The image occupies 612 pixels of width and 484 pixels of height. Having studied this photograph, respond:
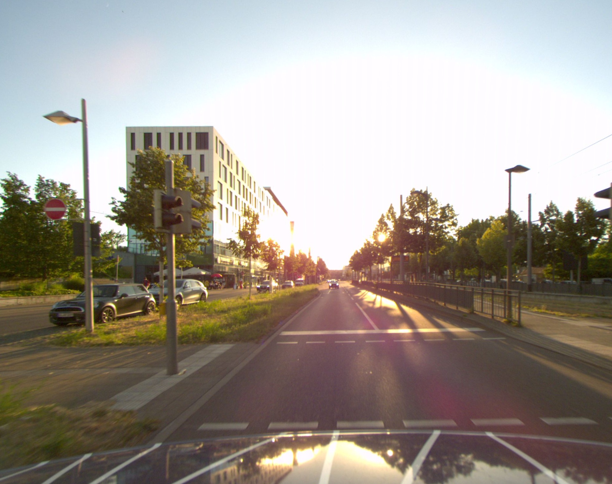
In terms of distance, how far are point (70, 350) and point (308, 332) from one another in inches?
231

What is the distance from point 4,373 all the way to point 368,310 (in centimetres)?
1230

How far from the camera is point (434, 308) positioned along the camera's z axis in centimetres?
1292

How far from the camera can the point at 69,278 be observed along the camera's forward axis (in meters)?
25.2

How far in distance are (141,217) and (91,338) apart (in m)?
3.86

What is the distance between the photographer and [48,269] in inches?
952

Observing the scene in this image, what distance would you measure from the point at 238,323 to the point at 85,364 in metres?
4.19

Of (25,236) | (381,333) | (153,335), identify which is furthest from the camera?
(25,236)

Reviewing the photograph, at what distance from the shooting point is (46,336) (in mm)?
9500

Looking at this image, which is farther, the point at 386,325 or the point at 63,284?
the point at 63,284

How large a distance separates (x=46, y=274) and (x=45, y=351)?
56.2 ft

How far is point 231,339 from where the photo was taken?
818cm

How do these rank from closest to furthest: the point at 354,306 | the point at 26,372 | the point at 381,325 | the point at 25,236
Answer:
the point at 26,372, the point at 381,325, the point at 354,306, the point at 25,236

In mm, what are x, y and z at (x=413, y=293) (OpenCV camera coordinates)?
(7103, 3367, 18393)

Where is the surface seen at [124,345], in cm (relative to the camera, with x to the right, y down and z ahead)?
(-449, 265, 773)

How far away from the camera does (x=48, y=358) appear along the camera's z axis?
699 centimetres

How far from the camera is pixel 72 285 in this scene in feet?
80.9

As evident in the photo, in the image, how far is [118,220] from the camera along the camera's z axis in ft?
35.3

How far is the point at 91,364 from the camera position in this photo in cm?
633

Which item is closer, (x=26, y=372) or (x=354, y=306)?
(x=26, y=372)

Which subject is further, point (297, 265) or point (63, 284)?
point (297, 265)

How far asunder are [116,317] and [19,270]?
43.1 ft

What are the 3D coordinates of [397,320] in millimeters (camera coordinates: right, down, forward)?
(3528, 2970, 10650)
